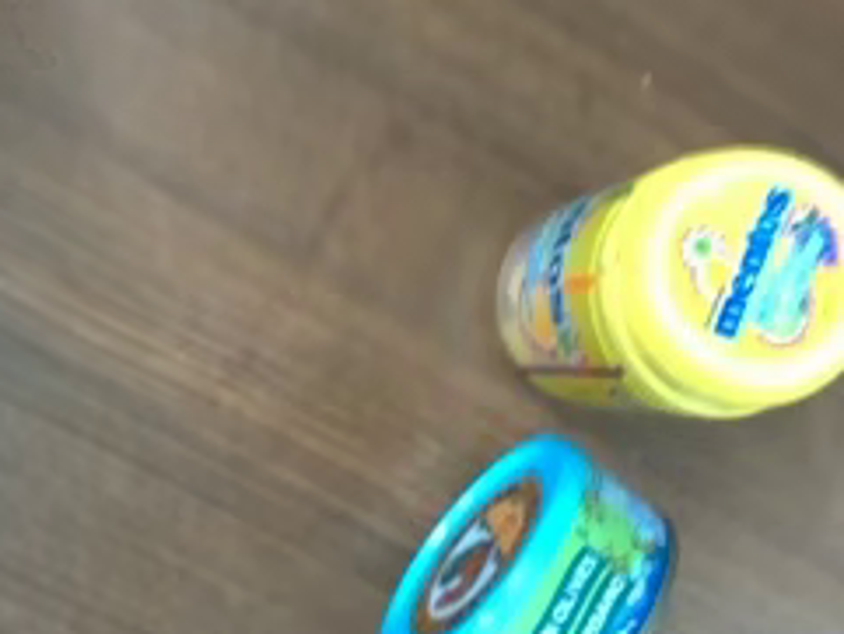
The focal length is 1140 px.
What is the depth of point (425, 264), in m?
0.319
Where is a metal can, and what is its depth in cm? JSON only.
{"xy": [516, 628], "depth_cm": 24.9}
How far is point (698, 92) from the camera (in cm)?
34.0
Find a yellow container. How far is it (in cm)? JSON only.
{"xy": [695, 292], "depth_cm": 23.2}
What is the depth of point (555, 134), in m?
0.328
